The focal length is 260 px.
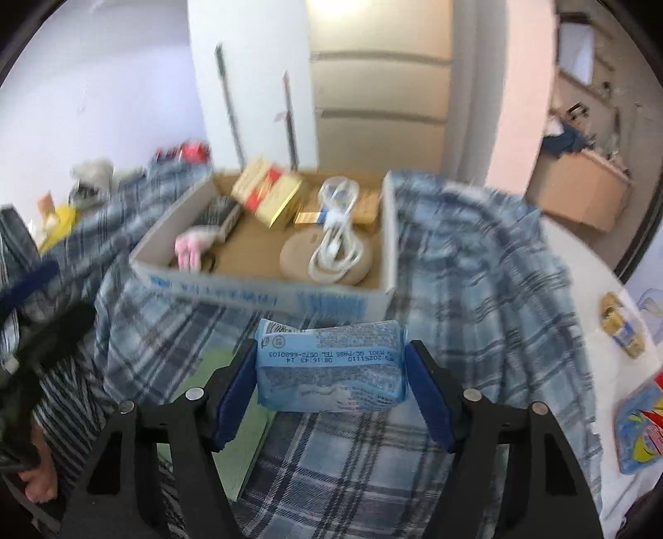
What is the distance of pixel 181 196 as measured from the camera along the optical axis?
1.171ft

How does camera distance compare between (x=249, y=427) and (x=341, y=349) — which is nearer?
(x=341, y=349)

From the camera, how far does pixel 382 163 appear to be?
990 mm

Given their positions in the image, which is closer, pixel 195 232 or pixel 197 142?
pixel 195 232

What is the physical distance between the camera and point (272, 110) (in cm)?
134.5

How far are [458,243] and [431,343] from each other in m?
0.12

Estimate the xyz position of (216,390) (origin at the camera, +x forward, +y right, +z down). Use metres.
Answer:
(0.074, -0.039, 0.041)

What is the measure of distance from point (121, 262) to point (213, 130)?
169.1 cm

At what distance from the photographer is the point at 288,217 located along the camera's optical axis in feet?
0.90

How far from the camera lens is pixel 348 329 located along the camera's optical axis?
0.11 m

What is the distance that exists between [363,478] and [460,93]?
1637 millimetres

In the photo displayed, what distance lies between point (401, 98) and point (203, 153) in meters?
2.73

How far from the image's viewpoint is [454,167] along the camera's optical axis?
1.40 metres

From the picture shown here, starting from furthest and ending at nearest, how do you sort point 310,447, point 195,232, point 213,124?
point 213,124, point 195,232, point 310,447

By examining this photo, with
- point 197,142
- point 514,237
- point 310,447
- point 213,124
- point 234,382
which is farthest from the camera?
point 197,142

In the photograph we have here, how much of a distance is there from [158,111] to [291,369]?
3403 mm

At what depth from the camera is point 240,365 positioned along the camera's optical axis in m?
0.09

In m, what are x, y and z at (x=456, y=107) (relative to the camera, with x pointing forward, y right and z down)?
(1.127, 0.721, -0.940)

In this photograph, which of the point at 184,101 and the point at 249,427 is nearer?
the point at 249,427

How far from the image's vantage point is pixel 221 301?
0.20 m

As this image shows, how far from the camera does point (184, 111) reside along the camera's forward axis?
2.41 meters

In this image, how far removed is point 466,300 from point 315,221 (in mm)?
170

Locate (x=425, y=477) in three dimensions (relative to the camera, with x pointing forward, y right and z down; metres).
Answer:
(0.107, 0.056, 0.124)
